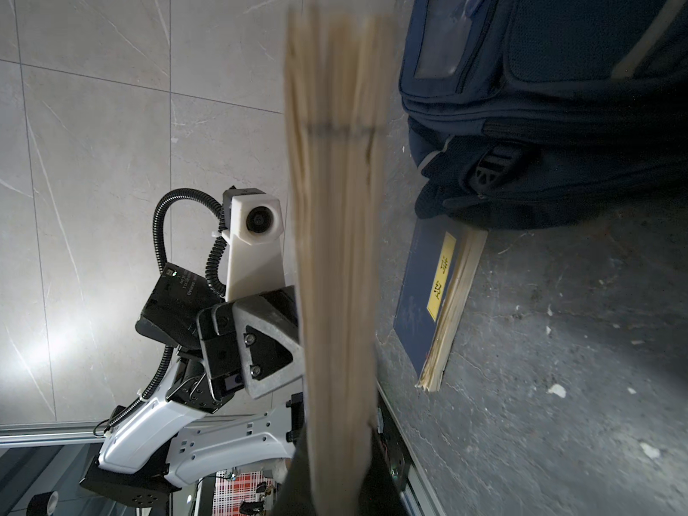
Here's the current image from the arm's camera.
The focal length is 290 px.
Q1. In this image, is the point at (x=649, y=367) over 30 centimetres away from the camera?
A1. no

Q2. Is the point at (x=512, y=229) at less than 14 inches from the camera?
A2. yes

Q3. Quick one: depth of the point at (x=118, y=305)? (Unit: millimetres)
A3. 632 millimetres

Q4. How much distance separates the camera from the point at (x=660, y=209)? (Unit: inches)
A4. 6 inches

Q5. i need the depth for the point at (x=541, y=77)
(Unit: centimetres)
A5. 16 centimetres

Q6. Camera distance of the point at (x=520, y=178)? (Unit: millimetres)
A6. 184 millimetres

